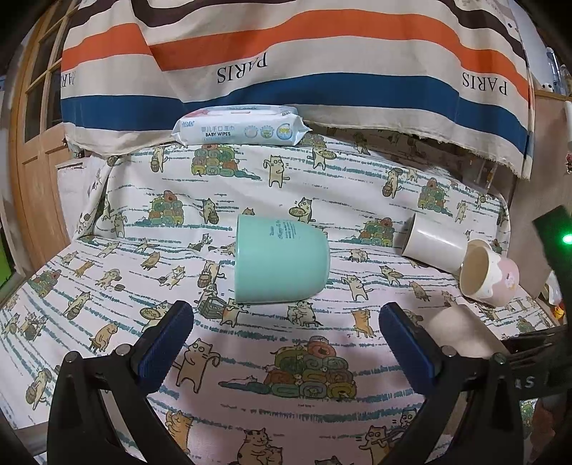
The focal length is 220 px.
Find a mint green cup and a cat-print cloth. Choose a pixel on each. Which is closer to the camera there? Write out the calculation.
Mint green cup: at (282, 257), depth ≈ 19.2 cm
Cat-print cloth: at (304, 381), depth ≈ 15.2 cm
Depths: 15.2 < 19.2
Answer: cat-print cloth
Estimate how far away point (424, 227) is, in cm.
30.9
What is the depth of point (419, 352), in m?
0.064
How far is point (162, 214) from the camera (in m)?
0.355
